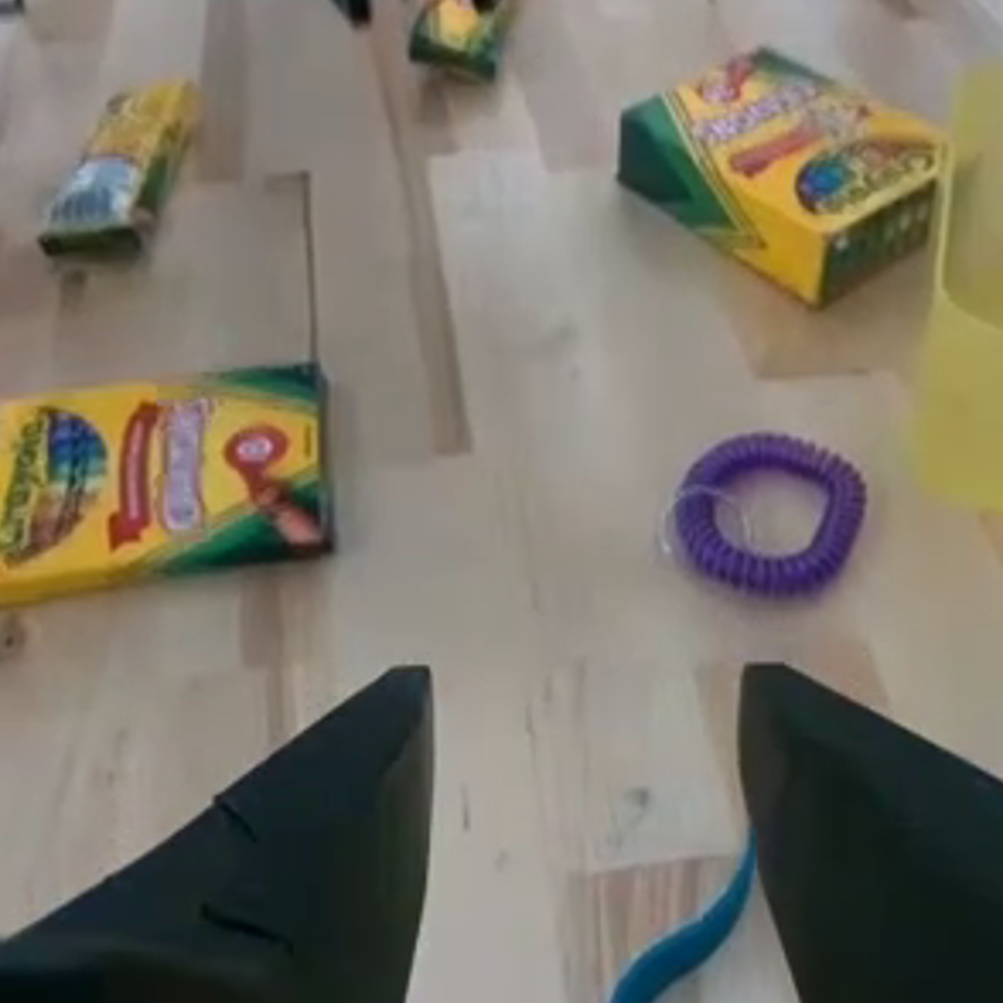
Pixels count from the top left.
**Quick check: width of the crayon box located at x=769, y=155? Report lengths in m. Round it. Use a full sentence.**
A grasp on the crayon box located at x=769, y=155 requires a jaw opening of about 0.10m.

